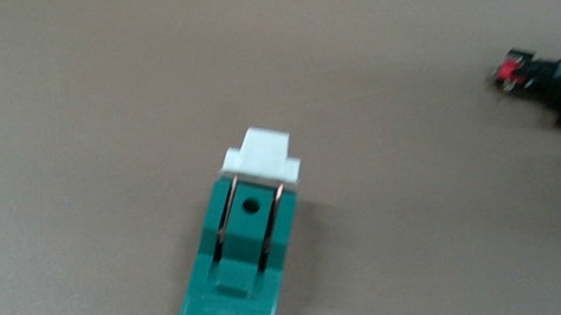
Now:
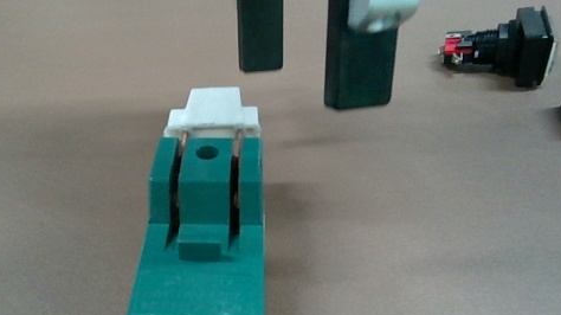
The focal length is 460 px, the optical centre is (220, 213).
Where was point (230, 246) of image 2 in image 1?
[255, 284]
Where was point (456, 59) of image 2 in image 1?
[506, 87]
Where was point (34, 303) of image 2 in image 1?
[104, 282]
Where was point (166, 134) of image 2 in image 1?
[221, 173]
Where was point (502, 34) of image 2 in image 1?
[559, 71]
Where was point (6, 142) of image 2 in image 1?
[81, 110]
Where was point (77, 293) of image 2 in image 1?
[136, 278]
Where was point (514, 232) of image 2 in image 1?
[487, 288]
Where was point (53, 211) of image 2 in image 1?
[120, 195]
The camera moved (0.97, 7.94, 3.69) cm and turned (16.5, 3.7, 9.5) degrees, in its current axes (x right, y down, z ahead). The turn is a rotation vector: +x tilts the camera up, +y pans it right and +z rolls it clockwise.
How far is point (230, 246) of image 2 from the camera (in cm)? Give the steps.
In image 1: (255, 284)
Lens distortion: small
Corrected for the turn = (255, 284) rotated by (-16.5, -3.7, -9.5) degrees = (251, 424)
Disparity in y = 424 - 246 = 178 px
Pixels from centre = 424 - 213 = 211 px
Depth = (focal length * move down - pixels from centre * move ahead) / disparity = (460 * 7.94 - 211 * 3.69) / 178 = (3652.4 - 778.59) / 178 = 2873.81 / 178 = 16.1 cm
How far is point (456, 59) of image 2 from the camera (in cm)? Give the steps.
In image 1: (506, 87)
Lens distortion: small
Corrected for the turn = (506, 87) rotated by (-16.5, -3.7, -9.5) degrees = (442, 185)
Disparity in y = 185 - 59 = 126 px
Pixels from centre = 185 - 213 = -28 px
Depth = (focal length * move down - pixels from centre * move ahead) / disparity = (460 * 7.94 - (-28) * 3.69) / 126 = (3652.4 - (-103.32)) / 126 = 3755.72 / 126 = 29.8 cm
